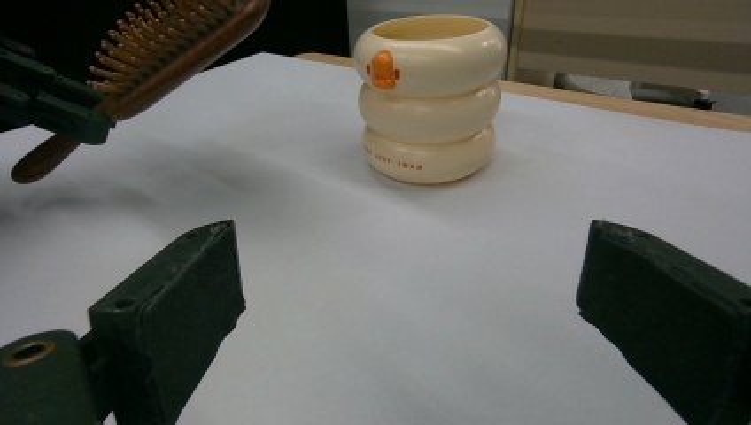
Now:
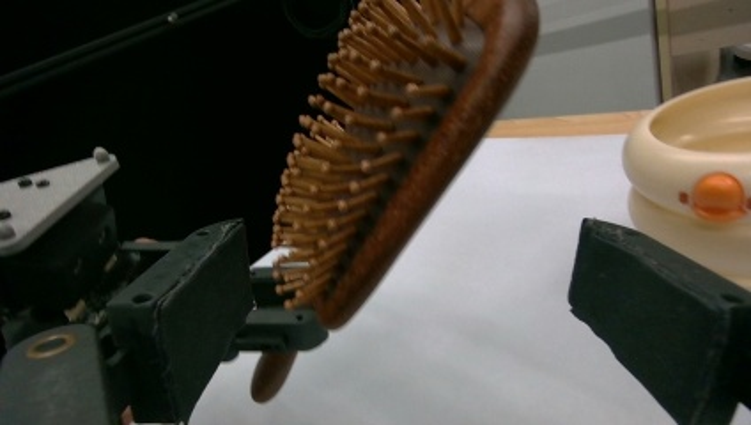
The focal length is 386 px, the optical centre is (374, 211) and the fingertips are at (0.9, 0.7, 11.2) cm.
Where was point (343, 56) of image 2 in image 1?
out of view
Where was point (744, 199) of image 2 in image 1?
[393, 70]
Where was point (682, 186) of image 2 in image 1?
[368, 60]
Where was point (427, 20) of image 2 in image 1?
out of view
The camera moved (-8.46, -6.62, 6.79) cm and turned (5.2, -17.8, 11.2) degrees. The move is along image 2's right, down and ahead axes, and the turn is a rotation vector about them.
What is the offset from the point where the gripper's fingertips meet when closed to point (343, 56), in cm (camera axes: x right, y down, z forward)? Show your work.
Same point in image 1: out of view, so can't triangulate
Depth ≈ 11.4 cm
Right of the camera = (x - centre x) * depth / focal length = (343 - 374) * 11.4 / 386 = -0.9 cm
Down from the camera = (y - centre y) * depth / focal length = (56 - 211) * 11.4 / 386 = -4.6 cm
Offset = (right, down, depth) - fingertips = (-0.9, -4.6, 11.4) - (0.9, 0.7, 11.2) = (-1.8, -5.3, 0.2) cm
Between the fingers? no
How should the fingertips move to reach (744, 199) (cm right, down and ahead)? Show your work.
Same point in image 1: (393, 70)
Lens distortion: small
Corrected for the turn = (393, 70) rotated by (-5.2, 17.8, -11.2) degrees = (490, 89)
Disparity in x = 490 - 744 = -254 px
Pixels from centre = 490 - 374 = 116 px
Depth = (focal length * move right - pixels from centre * move ahead) / disparity = (386 * (-8.46) - 116 * 6.79) / (-254) = (-3265.56 - 787.64) / (-254) = -4053.2 / (-254) = 16.0 cm
Right of the camera ≈ 15.5 cm
Down from the camera ≈ -0.5 cm
Offset = (right, down, depth) - fingertips = (15.5, -0.5, 16.0) - (0.9, 0.7, 11.2) = (14.6, -1.2, 4.8) cm
Between the fingers? no
